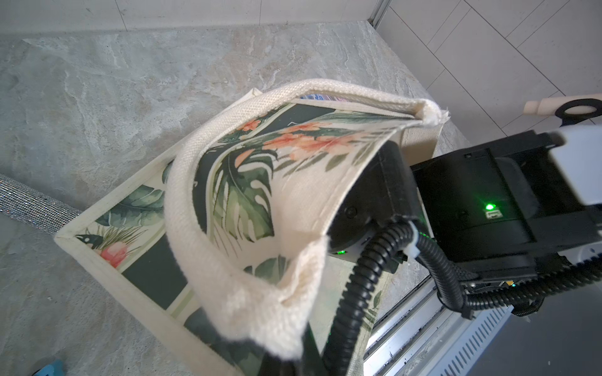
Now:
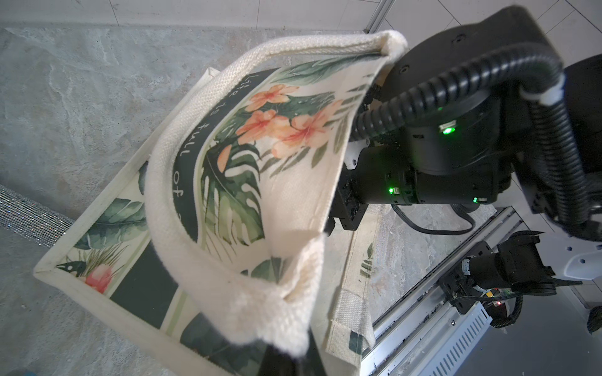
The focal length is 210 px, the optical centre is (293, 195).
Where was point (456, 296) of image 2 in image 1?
[474, 285]
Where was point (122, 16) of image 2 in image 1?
[130, 21]
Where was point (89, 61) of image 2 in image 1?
[101, 65]
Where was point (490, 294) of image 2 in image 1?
[510, 282]
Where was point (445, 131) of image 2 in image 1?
moved
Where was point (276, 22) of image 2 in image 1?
[278, 17]
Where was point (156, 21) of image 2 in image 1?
[162, 23]
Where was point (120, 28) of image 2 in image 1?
[129, 33]
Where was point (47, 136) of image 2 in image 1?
[65, 138]
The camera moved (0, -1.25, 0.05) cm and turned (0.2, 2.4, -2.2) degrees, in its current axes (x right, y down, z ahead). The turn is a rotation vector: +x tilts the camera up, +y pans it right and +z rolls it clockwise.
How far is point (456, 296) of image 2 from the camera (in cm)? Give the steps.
Same point in image 1: (474, 285)
Lens distortion: small, but non-square pixels can throw off triangulation
Depth by eye ≈ 41.7 cm
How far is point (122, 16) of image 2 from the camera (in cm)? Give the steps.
Same point in image 1: (130, 21)
Lens distortion: small, but non-square pixels can throw off triangulation
Depth by eye ≈ 43.2 cm
